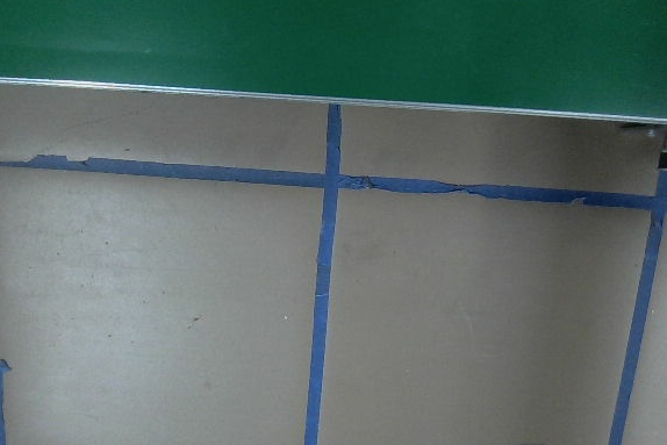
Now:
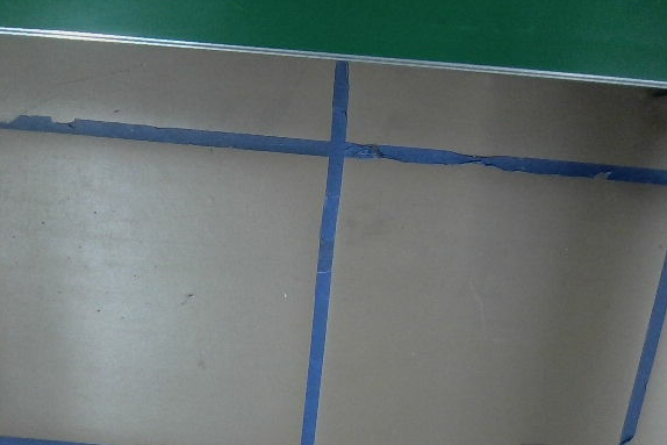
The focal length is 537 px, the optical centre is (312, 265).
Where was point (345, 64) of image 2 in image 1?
[338, 105]
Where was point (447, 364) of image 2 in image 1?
[440, 380]
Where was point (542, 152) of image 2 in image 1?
[521, 180]
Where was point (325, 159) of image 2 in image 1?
[321, 190]
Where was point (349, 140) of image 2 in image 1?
[342, 172]
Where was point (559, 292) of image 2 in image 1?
[543, 310]
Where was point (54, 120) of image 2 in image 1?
[69, 159]
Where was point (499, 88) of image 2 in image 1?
[479, 123]
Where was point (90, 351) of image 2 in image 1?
[101, 374]
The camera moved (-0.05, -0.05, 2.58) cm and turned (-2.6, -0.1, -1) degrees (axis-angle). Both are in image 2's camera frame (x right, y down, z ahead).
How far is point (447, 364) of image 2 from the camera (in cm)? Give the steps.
In image 1: (440, 380)
Lens distortion: small
With the camera's turn undone = (440, 380) rotated by (2.6, 0.1, 1) degrees = (438, 357)
Disparity in x = 438 - 447 = -9 px, too small to triangulate
Depth by eye: about 39.8 cm
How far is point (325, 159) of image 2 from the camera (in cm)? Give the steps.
In image 1: (321, 190)
Lens distortion: small
With the camera's turn undone = (321, 190) rotated by (2.6, 0.1, 1) degrees = (324, 165)
Disparity in y = 165 - 159 = 6 px, too small to triangulate
Depth by eye: about 36.6 cm
